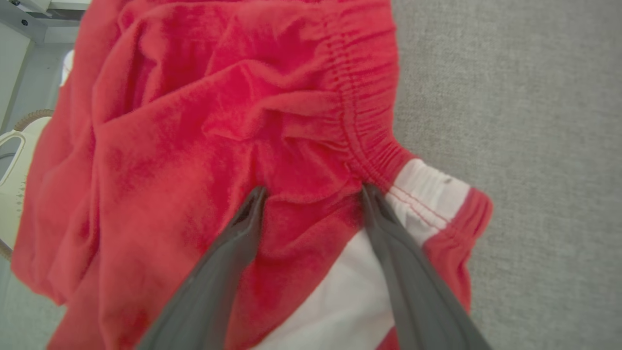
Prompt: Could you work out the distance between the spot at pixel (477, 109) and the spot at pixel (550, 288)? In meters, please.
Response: My estimate is 0.076 meters.

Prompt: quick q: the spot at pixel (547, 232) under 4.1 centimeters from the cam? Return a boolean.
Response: False

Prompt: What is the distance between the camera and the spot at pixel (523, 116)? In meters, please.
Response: About 0.094 meters.

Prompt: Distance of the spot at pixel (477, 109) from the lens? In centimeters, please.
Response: It's roughly 9.6 centimeters from the lens.

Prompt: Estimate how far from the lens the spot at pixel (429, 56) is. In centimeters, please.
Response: Roughly 10.1 centimeters.

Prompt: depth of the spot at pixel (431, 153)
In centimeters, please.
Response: Approximately 9.4 centimeters.

